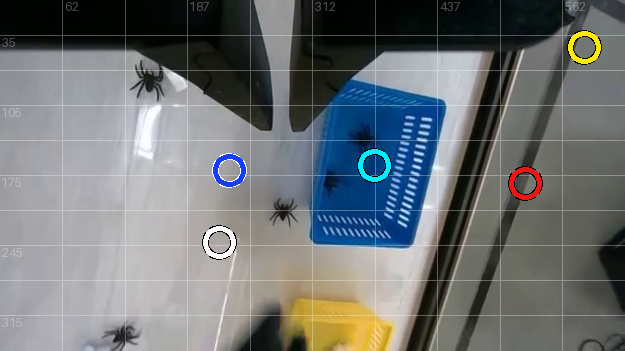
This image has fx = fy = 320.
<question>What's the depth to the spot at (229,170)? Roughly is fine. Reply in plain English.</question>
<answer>The range from the camera to the spot at (229,170) is 32 centimetres.</answer>
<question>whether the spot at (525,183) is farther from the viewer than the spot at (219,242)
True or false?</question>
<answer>True.</answer>
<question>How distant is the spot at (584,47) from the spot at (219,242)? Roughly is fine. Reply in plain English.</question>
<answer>The spot at (584,47) lies at a distance from the spot at (219,242) of about 193 centimetres.</answer>
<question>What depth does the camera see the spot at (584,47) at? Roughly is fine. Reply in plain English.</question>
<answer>In camera coordinates, the spot at (584,47) has a depth of 148 centimetres.</answer>
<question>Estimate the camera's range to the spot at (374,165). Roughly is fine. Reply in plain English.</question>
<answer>The depth of the spot at (374,165) is 36 centimetres.</answer>
